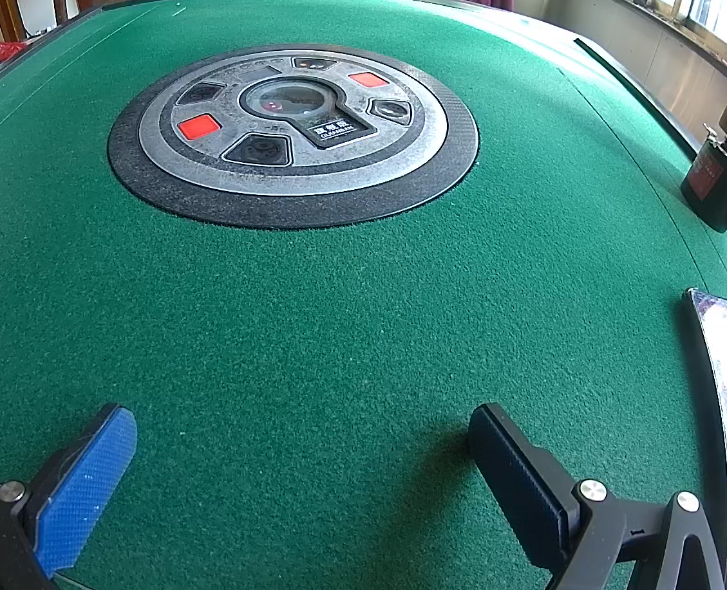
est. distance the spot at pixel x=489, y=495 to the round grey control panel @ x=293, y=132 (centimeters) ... 19.9
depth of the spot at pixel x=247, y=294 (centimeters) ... 14.1
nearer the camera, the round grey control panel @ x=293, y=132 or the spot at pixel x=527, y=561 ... spot at pixel x=527, y=561
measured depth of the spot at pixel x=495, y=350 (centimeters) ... 13.9
